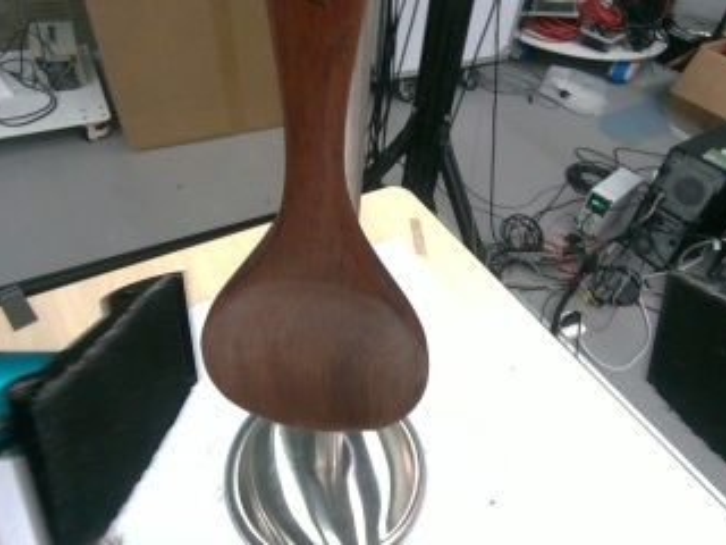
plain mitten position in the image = can't see any plain mitten
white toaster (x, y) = can't see any white toaster
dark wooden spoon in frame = true
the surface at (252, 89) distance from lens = 1.75 m
